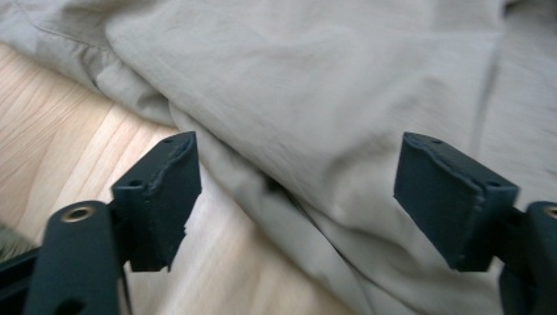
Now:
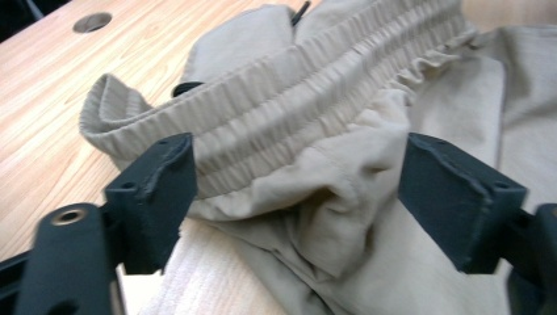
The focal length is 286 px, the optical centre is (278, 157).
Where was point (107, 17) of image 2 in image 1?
out of view
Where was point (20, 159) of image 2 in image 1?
out of view
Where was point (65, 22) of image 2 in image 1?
out of view
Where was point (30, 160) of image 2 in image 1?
out of view
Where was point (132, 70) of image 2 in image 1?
out of view
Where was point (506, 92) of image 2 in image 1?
out of view
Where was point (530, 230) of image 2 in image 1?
on the gripper
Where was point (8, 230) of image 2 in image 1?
out of view
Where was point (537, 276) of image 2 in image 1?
on the gripper
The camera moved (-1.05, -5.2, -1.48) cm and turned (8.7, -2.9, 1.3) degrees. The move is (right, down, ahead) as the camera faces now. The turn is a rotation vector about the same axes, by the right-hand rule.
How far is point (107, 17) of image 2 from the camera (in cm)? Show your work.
Same point in image 1: out of view, so can't triangulate
Depth ~ 37.5 cm
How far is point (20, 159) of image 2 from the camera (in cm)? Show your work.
Same point in image 1: out of view, so can't triangulate
Depth ~ 23.8 cm
